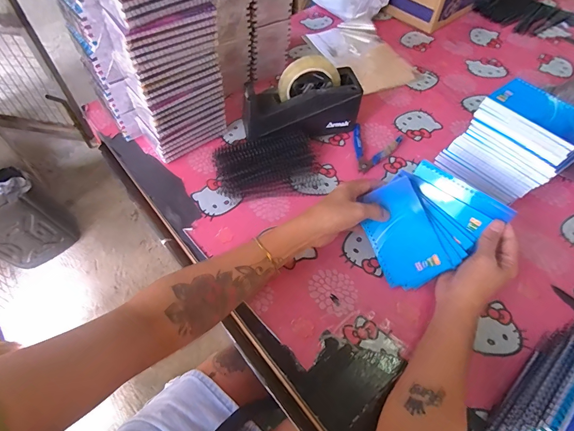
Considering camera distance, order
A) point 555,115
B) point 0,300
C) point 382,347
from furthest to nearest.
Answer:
point 0,300
point 555,115
point 382,347

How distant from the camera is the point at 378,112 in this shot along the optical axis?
701mm

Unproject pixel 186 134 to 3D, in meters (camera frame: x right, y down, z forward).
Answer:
(-0.177, -0.140, 0.583)

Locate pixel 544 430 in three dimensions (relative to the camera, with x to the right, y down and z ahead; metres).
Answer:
(0.216, 0.182, 0.304)

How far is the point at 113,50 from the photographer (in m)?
0.499

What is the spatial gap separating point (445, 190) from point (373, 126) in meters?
0.243

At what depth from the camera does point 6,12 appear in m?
1.427

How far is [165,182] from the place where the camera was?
577mm

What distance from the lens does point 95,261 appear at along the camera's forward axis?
1.460 meters

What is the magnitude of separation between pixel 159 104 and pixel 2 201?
1040 millimetres

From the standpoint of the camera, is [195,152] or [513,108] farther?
[195,152]

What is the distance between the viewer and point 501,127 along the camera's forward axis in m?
0.536

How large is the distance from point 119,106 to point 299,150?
320 millimetres

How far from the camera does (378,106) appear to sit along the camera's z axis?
0.709 metres

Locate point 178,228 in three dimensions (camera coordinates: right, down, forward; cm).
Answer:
(-17.2, 2.0, 52.5)

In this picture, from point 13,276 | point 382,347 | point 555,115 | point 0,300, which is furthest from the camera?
point 13,276

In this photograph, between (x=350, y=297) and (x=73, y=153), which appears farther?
(x=73, y=153)

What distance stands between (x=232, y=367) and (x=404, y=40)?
83.7 cm

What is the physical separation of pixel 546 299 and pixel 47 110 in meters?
2.286

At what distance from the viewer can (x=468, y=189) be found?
0.478 m

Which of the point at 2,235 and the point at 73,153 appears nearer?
the point at 2,235

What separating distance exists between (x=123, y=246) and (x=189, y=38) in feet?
4.105

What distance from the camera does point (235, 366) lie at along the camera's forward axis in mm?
586
